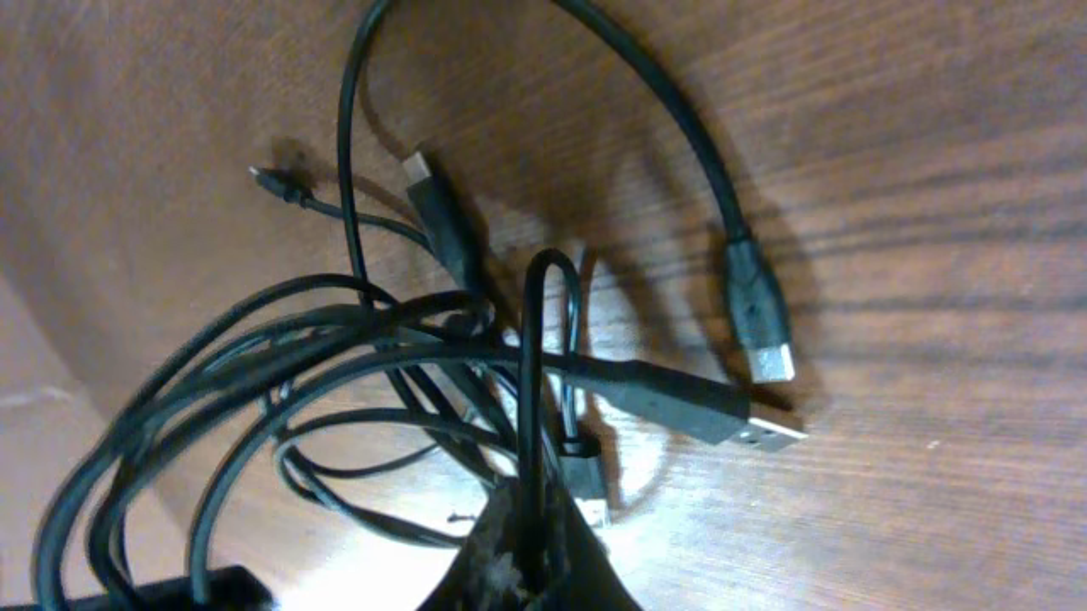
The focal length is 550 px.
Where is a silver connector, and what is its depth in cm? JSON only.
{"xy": [768, 358], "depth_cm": 11.1}
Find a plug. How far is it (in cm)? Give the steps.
Location: (753, 289)
Edge pixels: (729, 315), (786, 306)
Apparent size = √((786 − 729)² + (315 − 306)²) = 58 px
Real size ≈ 1.0 cm
Distance = focal length × real size / apparent size = 550 × 1.0 / 58 = 9.5 cm
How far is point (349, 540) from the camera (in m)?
0.322
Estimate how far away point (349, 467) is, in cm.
27.1
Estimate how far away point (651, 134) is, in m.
0.106
